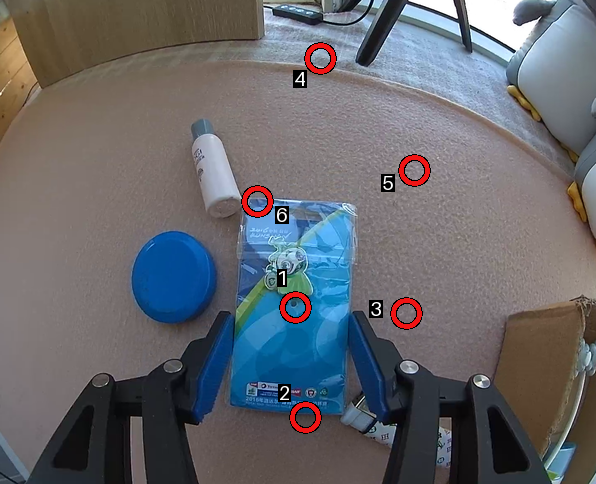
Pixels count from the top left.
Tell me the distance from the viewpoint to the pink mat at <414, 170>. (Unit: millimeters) 150 mm
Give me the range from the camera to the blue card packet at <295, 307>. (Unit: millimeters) 116 mm
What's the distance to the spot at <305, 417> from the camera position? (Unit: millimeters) 109 mm
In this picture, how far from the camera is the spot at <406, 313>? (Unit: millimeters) 124 mm
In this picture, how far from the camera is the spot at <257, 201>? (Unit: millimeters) 133 mm
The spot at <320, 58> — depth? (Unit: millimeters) 190 mm
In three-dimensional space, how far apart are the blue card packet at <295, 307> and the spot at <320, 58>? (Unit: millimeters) 212 mm
